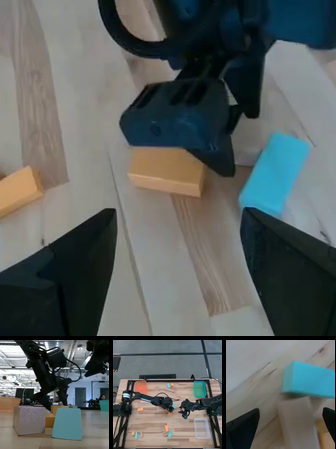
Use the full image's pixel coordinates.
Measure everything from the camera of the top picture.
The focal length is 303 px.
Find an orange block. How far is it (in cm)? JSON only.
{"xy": [167, 173], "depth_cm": 24.2}
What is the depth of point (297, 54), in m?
0.30
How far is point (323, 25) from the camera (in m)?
0.16
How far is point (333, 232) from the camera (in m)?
0.23
